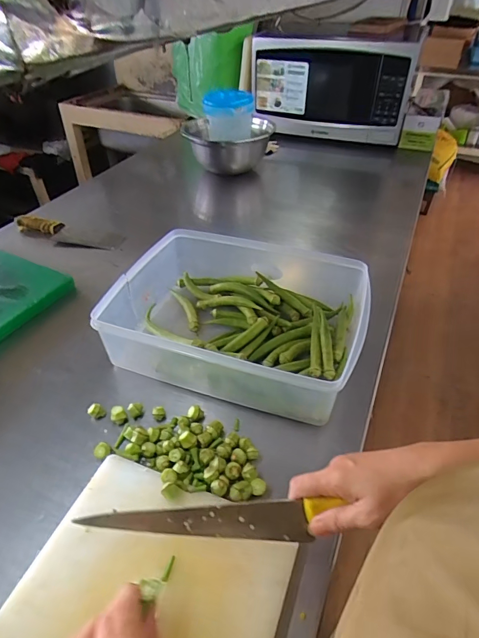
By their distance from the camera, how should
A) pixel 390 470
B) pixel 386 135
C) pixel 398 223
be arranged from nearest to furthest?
1. pixel 390 470
2. pixel 398 223
3. pixel 386 135

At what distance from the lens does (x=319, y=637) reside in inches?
14.99

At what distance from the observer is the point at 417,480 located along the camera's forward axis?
338mm

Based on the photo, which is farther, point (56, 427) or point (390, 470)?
point (56, 427)

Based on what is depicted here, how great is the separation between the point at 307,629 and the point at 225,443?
0.673ft

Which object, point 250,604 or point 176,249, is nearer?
point 250,604

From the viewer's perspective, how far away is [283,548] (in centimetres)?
40.3

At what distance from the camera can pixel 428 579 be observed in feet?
0.671

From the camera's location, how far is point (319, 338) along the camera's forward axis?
0.621 meters

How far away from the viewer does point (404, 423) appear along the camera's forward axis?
1.736 meters

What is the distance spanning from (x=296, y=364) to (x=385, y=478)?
10.42 inches

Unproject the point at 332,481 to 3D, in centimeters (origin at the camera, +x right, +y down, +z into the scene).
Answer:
(8.6, 15.1, 36.4)

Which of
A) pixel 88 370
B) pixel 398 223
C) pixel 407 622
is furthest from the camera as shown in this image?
pixel 398 223

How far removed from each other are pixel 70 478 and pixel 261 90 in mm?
1393

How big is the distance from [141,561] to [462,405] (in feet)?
6.001

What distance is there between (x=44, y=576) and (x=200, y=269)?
0.539 meters

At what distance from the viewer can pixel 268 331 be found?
63.8 cm

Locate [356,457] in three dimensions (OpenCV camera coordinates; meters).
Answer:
(0.111, 0.132, 0.376)

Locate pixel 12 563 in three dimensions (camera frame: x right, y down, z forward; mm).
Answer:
(-239, 259, 416)

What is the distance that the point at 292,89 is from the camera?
4.544 feet

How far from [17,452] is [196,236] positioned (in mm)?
446

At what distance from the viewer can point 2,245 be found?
94.7 cm

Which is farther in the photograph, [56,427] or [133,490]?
[56,427]
